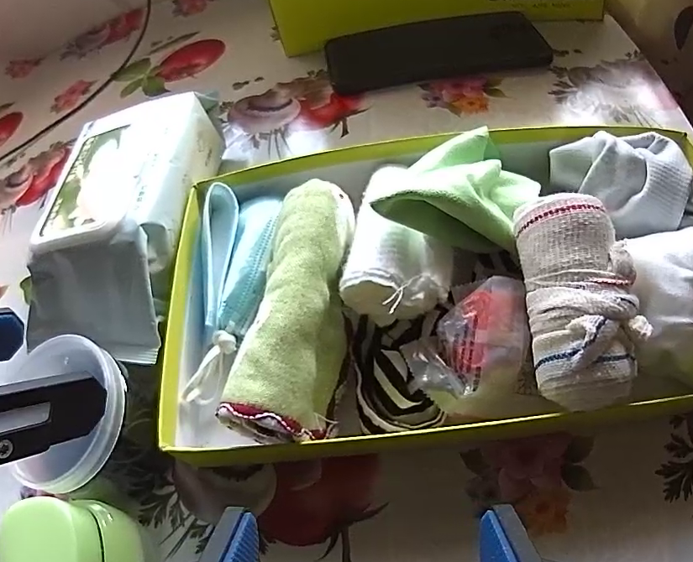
**Depth of the rolled sock at pixel column 577, row 302 from the viewer (centimetres)? Roughly is fine.**
about 16 centimetres

**I want to know how far the spot at column 61, row 424 is from the camera. Use centimetres. Roughly is fine.**
about 12 centimetres

**Assess if the spot at column 372, row 393 is at a larger distance from the camera than the spot at column 401, row 106. Yes or no?**
no

